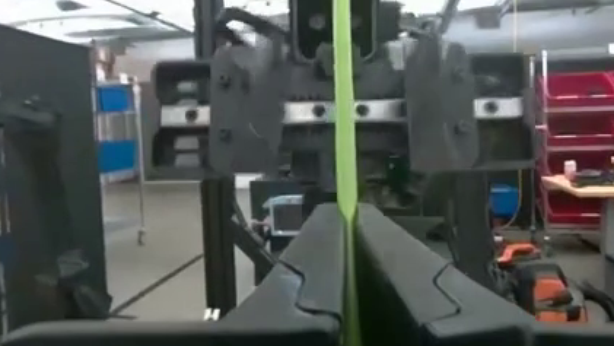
Q1. Find which of pixel [50, 234] and pixel [569, 158] lies farther from the camera.
A1. pixel [569, 158]

Q2. depth from camera for pixel [253, 241]
A2. roughly 66.6 cm

Q3. For this image, determine the depth of pixel [550, 102].
A3. roughly 394.0 cm

Q4. Measure pixel [552, 225] to pixel [569, 158], straight line.
A4. roughly 60.0 cm

Q5. When you look at this picture and think about how far things are from the camera, which would you say is nearer, pixel [552, 225] or pixel [219, 85]?
A5. pixel [219, 85]

Q6. How far back from the lens is pixel [414, 339]?
A6. roughly 6.5 cm

